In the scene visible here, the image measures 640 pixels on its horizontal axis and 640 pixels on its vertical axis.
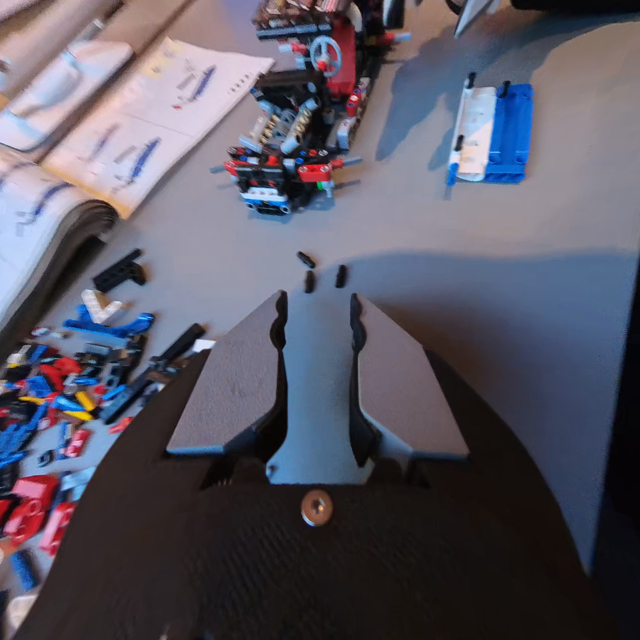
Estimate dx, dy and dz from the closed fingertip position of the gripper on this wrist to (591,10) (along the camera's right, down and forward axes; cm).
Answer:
(22.2, -23.8, 6.7)

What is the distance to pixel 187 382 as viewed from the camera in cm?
8.1

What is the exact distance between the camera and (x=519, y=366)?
0.141 m

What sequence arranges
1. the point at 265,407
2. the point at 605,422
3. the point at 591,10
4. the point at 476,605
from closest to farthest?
the point at 476,605 < the point at 265,407 < the point at 605,422 < the point at 591,10

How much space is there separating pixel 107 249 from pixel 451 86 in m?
0.336

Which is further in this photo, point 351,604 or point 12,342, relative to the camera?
point 12,342

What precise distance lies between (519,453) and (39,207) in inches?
13.77

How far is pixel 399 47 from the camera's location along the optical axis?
0.264m

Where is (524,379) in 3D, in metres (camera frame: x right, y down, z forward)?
(0.106, 0.031, 0.139)

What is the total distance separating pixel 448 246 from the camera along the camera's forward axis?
17.6 cm

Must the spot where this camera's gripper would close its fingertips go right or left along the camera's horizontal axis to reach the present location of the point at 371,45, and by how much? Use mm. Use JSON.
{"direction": "right", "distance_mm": 49}

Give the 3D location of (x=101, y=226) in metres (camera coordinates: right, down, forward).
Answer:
(-0.197, -0.084, 0.242)

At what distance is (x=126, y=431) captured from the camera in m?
0.067

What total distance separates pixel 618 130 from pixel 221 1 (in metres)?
0.536

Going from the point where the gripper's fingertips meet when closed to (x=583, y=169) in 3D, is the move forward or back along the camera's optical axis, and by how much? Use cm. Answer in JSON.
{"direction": "forward", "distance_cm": 2.2}

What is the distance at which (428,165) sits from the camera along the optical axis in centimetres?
20.4

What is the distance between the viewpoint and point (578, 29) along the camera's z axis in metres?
0.220

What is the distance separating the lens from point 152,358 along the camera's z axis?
6.98 inches

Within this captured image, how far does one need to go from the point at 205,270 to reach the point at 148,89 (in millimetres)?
308

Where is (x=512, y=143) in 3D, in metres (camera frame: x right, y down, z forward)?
(0.135, -0.123, 0.188)

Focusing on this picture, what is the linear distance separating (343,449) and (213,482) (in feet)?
0.324

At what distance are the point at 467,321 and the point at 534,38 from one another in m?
0.268

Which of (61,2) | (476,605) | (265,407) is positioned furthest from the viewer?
(61,2)

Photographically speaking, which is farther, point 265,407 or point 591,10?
point 591,10

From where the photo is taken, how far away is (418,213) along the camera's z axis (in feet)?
0.623

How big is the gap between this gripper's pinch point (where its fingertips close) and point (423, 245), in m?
0.083

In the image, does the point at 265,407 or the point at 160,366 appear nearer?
the point at 265,407
